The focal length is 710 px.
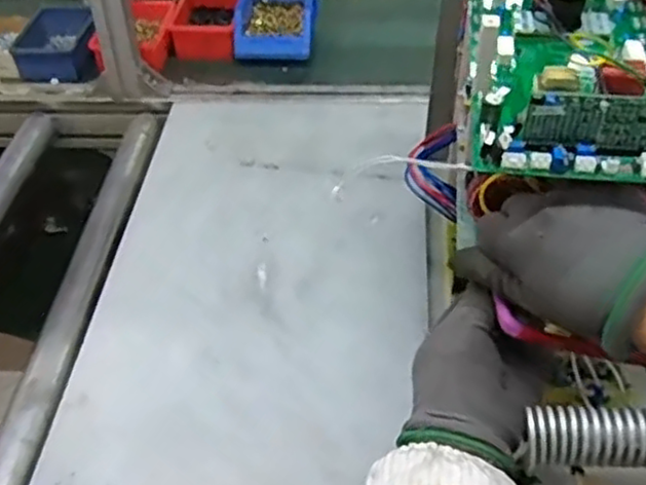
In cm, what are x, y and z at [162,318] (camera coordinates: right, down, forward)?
(-14.3, 6.7, 62.8)

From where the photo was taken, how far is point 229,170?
80.8 centimetres

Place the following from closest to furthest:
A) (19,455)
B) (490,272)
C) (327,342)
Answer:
(490,272)
(19,455)
(327,342)

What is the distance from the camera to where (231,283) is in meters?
0.677

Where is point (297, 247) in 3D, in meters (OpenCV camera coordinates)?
(-0.026, 0.005, 0.723)

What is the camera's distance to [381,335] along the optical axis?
64.2 centimetres

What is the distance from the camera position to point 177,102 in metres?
0.930

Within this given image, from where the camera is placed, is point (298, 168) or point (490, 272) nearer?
point (490, 272)

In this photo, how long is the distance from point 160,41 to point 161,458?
633mm

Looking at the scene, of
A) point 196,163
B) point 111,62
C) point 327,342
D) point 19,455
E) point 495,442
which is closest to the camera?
point 495,442

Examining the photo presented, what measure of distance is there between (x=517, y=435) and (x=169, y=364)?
298mm

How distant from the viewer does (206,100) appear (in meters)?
0.929

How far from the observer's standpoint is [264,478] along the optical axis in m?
0.525

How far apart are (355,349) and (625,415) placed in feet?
0.889

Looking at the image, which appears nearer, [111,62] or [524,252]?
[524,252]

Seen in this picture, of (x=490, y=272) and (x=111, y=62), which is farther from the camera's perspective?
(x=111, y=62)

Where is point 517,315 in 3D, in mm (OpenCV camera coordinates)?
(122, 46, 461)

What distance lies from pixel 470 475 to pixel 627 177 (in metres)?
0.186

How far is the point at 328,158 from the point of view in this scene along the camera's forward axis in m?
0.826

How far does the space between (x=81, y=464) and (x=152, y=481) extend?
60mm

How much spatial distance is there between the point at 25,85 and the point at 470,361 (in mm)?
756

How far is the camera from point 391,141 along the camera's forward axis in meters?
0.869

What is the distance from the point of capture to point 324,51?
0.998 metres
